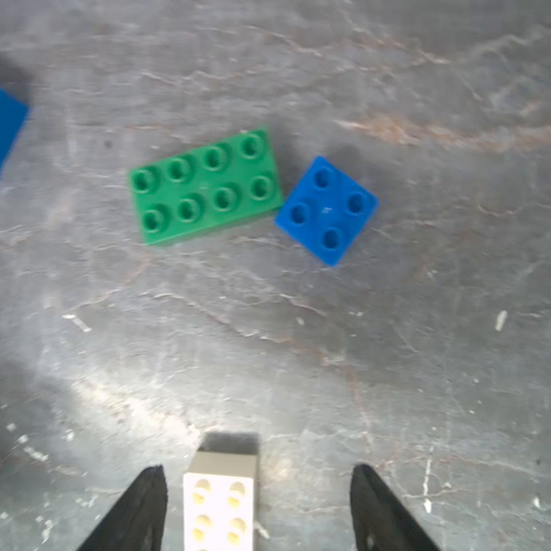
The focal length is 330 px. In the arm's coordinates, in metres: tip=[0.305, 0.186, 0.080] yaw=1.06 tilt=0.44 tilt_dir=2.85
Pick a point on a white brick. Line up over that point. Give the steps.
White brick: pixel (219, 527)
Going straight down, the gripper lands at: (272, 398)
Offset right in the picture: about -0.022 m
Offset up in the picture: about -0.050 m
Picture right, in the arm's axes = (cos(yaw), sin(yaw)) = (cos(1.06), sin(1.06)) = (0.489, 0.872)
Picture up, in the arm's axes = (-sin(yaw), cos(yaw)) = (-0.872, 0.489)
Move = offset right * picture right + offset up * picture up = -0.022 * (0.489, 0.872) + (-0.050) * (-0.872, 0.489) = (0.033, -0.044) m
Goal = tip + move = (0.305, 0.186) + (0.033, -0.044) = (0.338, 0.142) m
Distance to move = sqrt(0.033^2 + (-0.044)^2) = 0.055 m
Lined up to begin with (within 0.02 m)? 0.055 >= 0.02, so no
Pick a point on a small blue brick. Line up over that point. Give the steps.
Small blue brick: pixel (327, 209)
Going straight down, the gripper lands at: (272, 398)
Offset right in the picture: about 0.023 m
Offset up in the picture: about 0.082 m
Picture right, in the arm's axes = (cos(yaw), sin(yaw)) = (cos(1.06), sin(1.06)) = (0.489, 0.872)
Picture up, in the arm's axes = (-sin(yaw), cos(yaw)) = (-0.872, 0.489)
Move = offset right * picture right + offset up * picture up = 0.023 * (0.489, 0.872) + 0.082 * (-0.872, 0.489) = (-0.060, 0.060) m
Goal = tip + move = (0.305, 0.186) + (-0.060, 0.060) = (0.245, 0.246) m
Distance to move = sqrt((-0.060)^2 + 0.060^2) = 0.085 m
Lined up to begin with (within 0.02 m)? 0.085 >= 0.02, so no
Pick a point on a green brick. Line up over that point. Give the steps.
Green brick: pixel (207, 186)
Going straight down, the gripper lands at: (272, 398)
Offset right in the picture: about -0.027 m
Offset up in the picture: about 0.091 m
Picture right, in the arm's axes = (cos(yaw), sin(yaw)) = (cos(1.06), sin(1.06)) = (0.489, 0.872)
Picture up, in the arm's axes = (-sin(yaw), cos(yaw)) = (-0.872, 0.489)
Move = offset right * picture right + offset up * picture up = -0.027 * (0.489, 0.872) + 0.091 * (-0.872, 0.489) = (-0.093, 0.021) m
Goal = tip + move = (0.305, 0.186) + (-0.093, 0.021) = (0.212, 0.207) m
Distance to move = sqrt((-0.093)^2 + 0.021^2) = 0.095 m
Lined up to begin with (within 0.02 m)? 0.095 >= 0.02, so no
